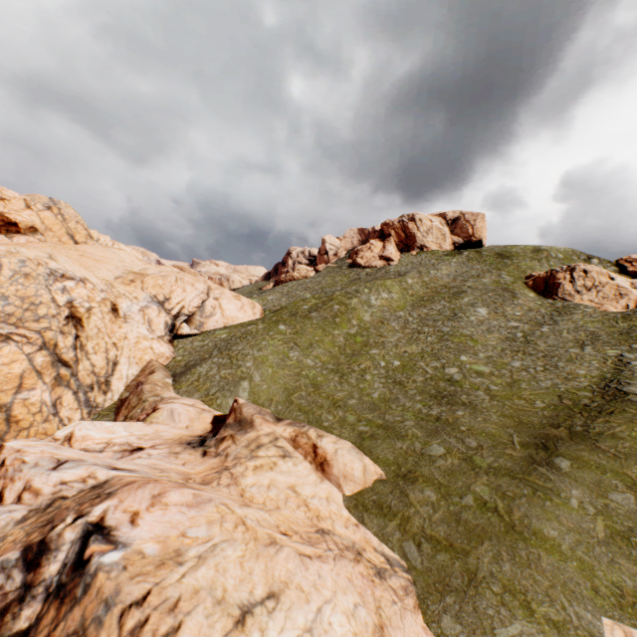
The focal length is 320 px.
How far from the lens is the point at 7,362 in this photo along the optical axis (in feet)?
68.8

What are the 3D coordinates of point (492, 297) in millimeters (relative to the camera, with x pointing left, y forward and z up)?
(-27368, 50188, 3372)

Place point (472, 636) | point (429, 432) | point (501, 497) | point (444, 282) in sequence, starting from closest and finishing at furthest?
point (472, 636)
point (501, 497)
point (429, 432)
point (444, 282)

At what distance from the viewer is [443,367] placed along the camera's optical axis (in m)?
32.6

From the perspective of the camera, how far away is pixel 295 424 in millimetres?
21156

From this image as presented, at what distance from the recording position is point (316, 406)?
27.6 m

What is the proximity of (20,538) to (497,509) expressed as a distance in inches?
711

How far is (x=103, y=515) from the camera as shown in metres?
8.91

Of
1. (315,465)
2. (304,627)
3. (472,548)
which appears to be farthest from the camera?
(315,465)

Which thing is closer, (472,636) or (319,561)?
(319,561)

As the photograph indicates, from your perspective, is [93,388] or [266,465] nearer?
[266,465]

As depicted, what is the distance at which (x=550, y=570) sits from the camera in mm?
12234

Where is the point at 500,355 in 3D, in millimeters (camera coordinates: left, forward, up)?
(-19141, 33562, -3933)

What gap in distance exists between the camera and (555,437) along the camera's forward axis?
1973 centimetres

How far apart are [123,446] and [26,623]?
11546mm

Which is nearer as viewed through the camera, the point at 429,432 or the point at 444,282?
the point at 429,432

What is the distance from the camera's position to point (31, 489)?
11000 millimetres

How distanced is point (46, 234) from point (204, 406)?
35.7 m

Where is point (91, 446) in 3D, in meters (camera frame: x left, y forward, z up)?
(12.67, 17.75, -7.13)

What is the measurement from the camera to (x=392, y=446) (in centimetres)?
2148

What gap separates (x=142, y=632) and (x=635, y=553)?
17.7 meters

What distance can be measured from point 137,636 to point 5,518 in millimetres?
7133

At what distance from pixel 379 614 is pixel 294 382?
846 inches
